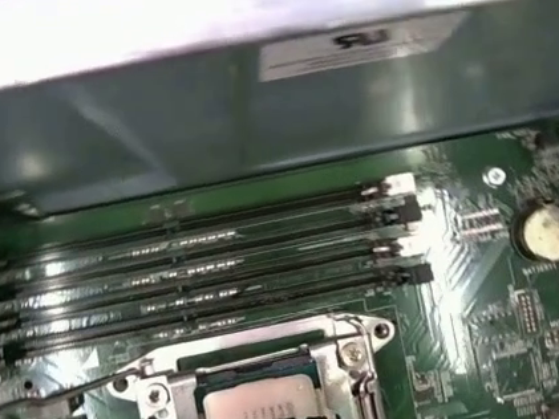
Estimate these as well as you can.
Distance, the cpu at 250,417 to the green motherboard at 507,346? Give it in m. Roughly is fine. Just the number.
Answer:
0.10
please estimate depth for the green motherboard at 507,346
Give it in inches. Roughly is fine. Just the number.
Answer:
8
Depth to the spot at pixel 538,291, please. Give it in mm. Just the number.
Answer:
194
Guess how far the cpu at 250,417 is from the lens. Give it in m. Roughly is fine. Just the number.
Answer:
0.18
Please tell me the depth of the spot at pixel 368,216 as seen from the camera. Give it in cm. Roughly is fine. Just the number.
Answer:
19
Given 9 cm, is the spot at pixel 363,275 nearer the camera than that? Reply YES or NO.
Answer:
NO
